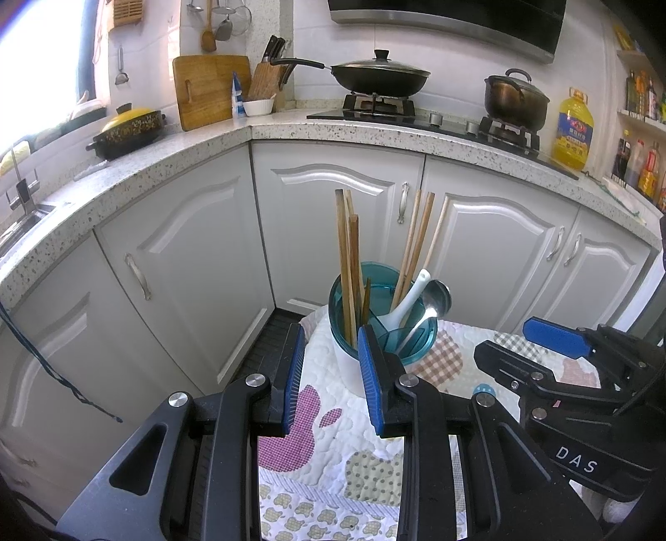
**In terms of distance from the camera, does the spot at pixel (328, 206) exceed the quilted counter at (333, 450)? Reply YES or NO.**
YES

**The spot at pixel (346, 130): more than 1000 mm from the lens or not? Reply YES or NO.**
NO

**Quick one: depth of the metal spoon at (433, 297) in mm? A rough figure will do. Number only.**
262

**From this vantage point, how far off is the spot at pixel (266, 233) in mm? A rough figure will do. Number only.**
795

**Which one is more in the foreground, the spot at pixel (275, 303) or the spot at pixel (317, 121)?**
spot at pixel (317, 121)

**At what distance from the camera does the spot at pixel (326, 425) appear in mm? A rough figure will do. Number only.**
280

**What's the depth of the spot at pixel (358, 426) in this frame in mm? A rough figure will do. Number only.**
278

